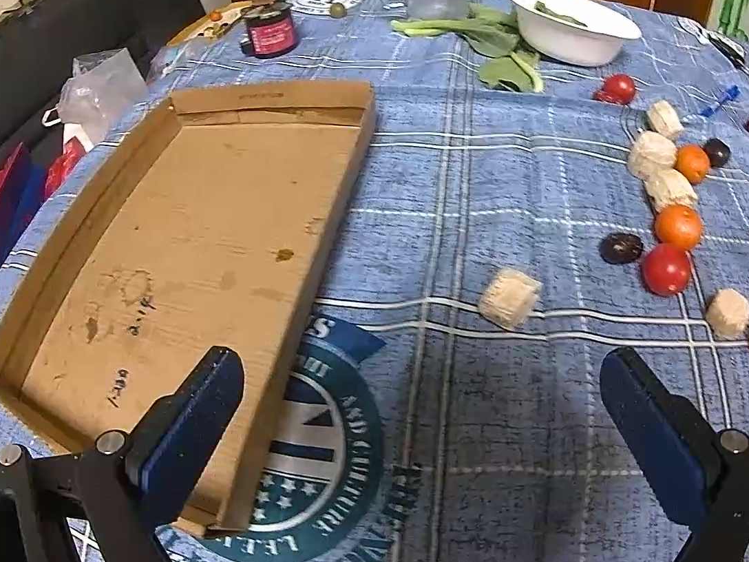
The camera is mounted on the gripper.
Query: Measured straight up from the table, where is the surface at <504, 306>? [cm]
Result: 1.8
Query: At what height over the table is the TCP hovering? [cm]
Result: 7.3
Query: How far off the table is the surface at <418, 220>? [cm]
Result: 0.0
